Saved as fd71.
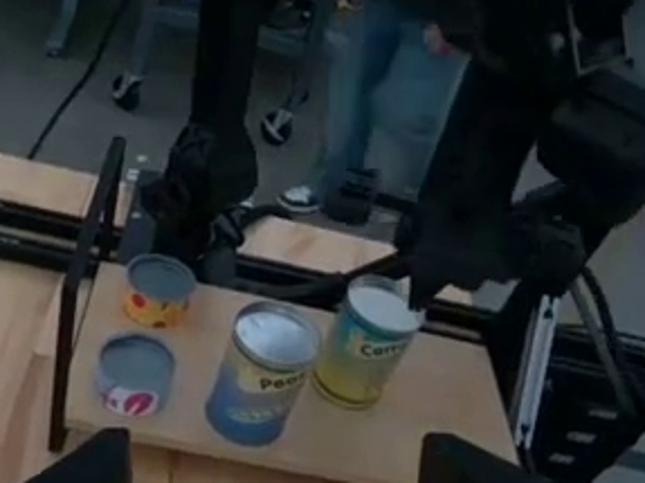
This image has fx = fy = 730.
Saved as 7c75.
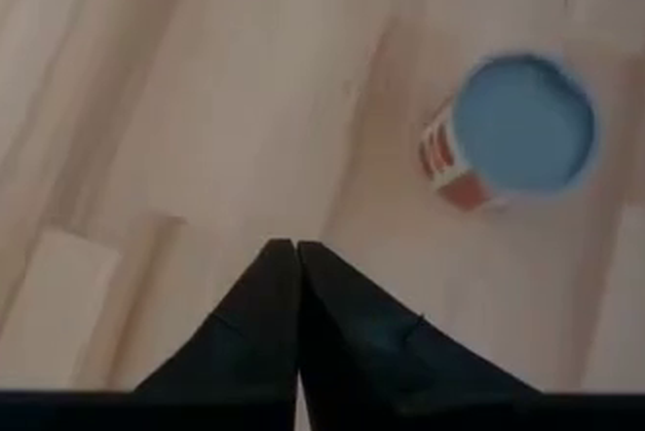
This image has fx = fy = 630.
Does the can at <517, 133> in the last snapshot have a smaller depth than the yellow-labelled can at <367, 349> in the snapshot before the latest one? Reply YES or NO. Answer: YES
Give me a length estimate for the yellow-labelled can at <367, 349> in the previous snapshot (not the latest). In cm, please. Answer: 11
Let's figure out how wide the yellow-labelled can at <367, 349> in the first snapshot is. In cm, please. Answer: 6
